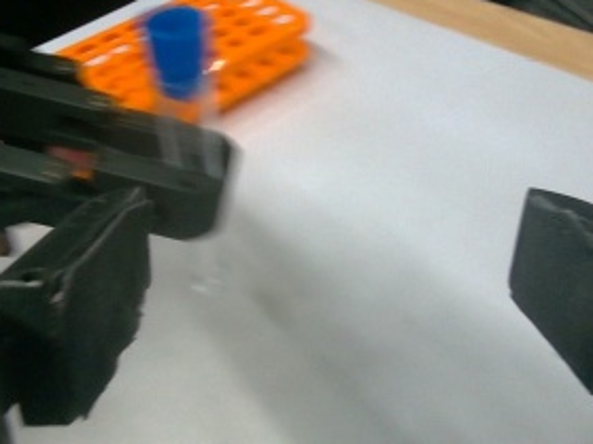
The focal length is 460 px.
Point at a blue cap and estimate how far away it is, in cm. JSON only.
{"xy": [177, 24], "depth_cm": 10.7}
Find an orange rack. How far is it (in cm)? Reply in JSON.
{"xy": [258, 26], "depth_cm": 37.0}
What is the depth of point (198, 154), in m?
0.130
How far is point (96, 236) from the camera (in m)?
0.072
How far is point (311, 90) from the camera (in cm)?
38.1
